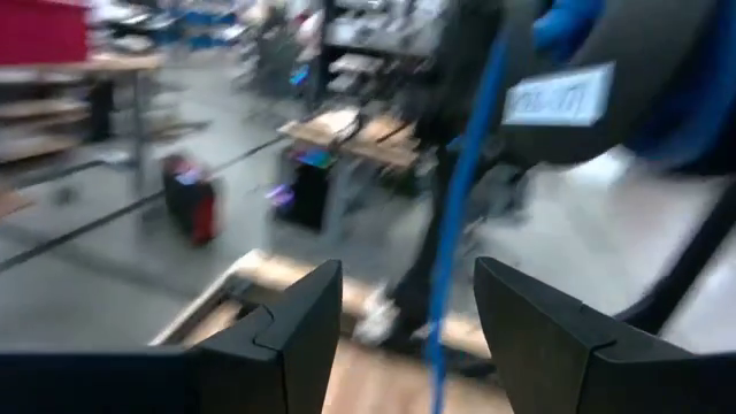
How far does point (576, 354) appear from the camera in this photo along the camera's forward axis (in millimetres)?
60

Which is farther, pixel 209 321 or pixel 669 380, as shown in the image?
pixel 209 321

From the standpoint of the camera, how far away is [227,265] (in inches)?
82.52

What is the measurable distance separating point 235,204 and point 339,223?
87.7 centimetres

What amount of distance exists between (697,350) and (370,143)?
2372 mm

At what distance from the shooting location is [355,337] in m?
0.72

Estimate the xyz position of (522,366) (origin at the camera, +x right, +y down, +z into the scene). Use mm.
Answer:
(32, 33, 78)

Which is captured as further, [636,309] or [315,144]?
[315,144]

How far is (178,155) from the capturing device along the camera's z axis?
91.71 inches

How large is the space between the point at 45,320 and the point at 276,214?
1.42 m

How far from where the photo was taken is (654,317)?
0.57 meters

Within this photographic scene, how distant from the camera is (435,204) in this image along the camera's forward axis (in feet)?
1.96

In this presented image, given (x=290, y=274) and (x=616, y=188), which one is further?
(x=616, y=188)

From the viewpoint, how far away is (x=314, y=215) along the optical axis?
2.54 metres

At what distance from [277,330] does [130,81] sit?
2225mm

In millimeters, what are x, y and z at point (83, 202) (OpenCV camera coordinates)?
(-1844, -45, 2367)

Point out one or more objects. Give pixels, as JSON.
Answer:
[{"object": "white label", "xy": [558, 94]}]

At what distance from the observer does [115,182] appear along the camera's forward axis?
8.810 feet
